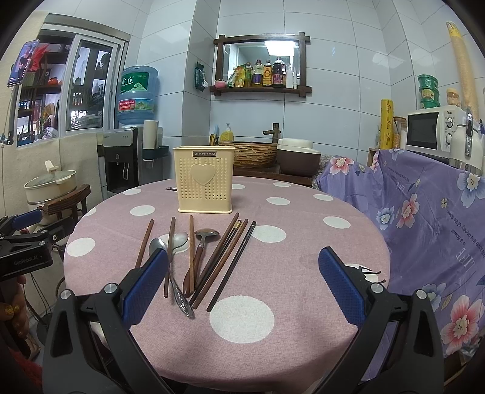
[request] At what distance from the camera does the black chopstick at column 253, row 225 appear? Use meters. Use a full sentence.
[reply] Along the camera's viewing axis, the black chopstick at column 253, row 225 is 0.377 meters out.
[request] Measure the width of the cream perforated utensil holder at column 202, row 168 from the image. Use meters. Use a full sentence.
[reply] From the image, the width of the cream perforated utensil holder at column 202, row 168 is estimated at 0.129 meters.
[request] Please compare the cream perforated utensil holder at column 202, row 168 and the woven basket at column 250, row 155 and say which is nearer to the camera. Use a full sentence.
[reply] Between the woven basket at column 250, row 155 and the cream perforated utensil holder at column 202, row 168, the nearer to the camera turns out to be the cream perforated utensil holder.
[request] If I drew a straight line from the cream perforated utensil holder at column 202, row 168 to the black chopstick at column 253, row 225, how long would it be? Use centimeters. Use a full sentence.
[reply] A straight line from the cream perforated utensil holder at column 202, row 168 to the black chopstick at column 253, row 225 would be 16.3 centimeters long.
